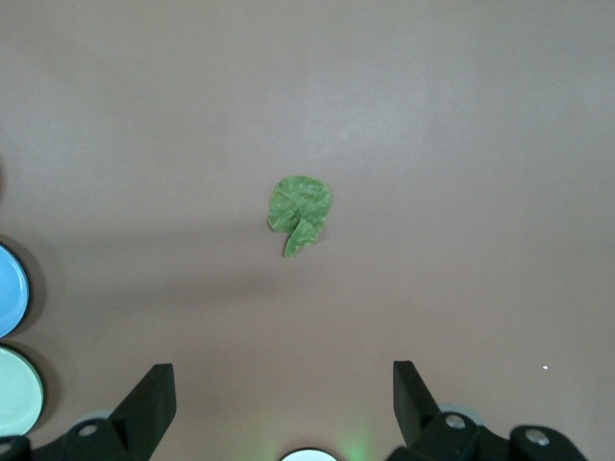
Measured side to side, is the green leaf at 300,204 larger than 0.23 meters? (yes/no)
no

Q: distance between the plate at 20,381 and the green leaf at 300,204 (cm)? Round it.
around 60 centimeters

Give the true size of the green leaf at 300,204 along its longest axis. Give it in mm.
around 140 millimeters

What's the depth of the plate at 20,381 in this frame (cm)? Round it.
around 67 centimeters

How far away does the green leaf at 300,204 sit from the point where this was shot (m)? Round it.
around 0.64 meters

